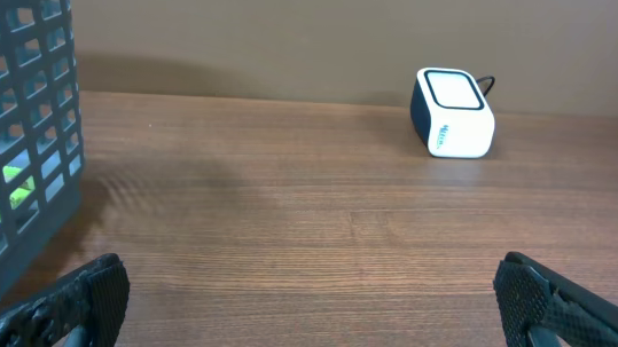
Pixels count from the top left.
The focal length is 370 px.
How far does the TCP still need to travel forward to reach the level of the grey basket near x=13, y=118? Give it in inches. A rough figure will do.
6
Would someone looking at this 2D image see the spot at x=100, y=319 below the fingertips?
yes
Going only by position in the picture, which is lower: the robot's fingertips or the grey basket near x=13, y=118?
the robot's fingertips
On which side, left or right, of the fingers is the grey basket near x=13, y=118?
left
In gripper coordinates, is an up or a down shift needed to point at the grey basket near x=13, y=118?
down
